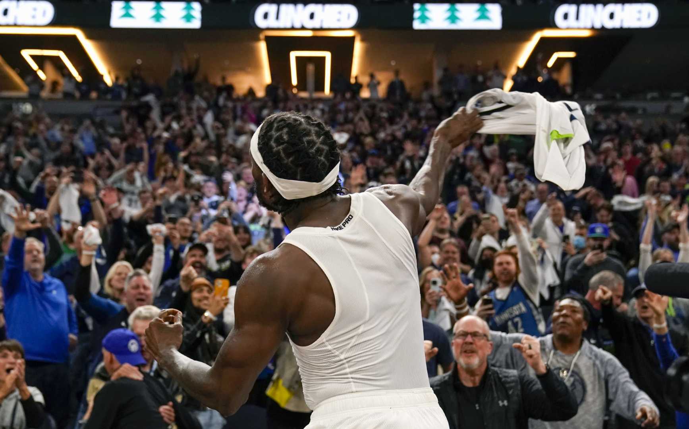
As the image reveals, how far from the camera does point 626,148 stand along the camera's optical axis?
573 inches

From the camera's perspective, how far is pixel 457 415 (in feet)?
15.8

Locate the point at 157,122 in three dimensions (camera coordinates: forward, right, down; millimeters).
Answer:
(18172, -4113, -2021)

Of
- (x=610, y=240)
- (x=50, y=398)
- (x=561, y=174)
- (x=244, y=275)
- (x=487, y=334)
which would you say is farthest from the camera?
(x=610, y=240)

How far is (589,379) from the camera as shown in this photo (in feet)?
17.5

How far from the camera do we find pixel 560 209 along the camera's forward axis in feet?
29.2

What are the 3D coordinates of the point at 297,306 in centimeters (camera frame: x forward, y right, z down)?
(217, -12, 24)

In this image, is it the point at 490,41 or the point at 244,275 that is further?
the point at 490,41

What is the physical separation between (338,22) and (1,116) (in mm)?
8988

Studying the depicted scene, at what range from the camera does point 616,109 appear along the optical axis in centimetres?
2086

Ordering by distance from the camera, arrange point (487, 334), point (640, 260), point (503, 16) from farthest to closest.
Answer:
point (503, 16), point (640, 260), point (487, 334)

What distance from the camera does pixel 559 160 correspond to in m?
3.13

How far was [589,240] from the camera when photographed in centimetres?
784

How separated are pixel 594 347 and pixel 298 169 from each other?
12.3 feet

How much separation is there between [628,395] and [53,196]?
6.94 meters

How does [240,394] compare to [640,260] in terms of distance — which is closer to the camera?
[240,394]

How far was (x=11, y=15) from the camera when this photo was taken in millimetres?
22172

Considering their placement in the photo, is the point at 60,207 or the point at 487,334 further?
the point at 60,207

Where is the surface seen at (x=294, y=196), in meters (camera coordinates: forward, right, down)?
(2.35, -0.14, -0.05)

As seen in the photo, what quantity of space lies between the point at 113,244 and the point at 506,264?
4.08 m

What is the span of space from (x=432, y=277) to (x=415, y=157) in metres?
6.66

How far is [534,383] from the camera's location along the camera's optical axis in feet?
16.1

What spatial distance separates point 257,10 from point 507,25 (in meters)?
6.79
